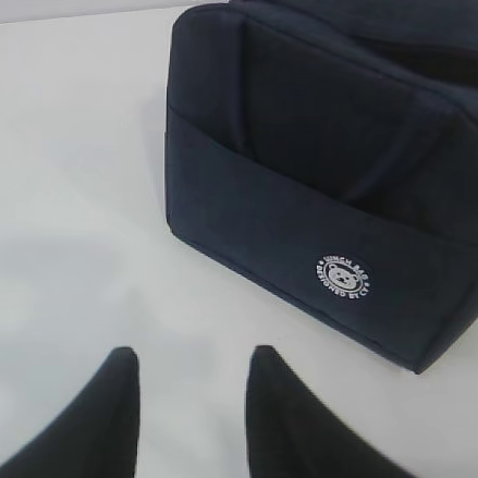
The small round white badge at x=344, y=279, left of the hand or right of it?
Confirmed: right.
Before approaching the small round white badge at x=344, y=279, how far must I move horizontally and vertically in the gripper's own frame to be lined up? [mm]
Go 96 mm to the right and 66 mm down.
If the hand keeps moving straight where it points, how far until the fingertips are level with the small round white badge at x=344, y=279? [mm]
198 mm along the approach axis.
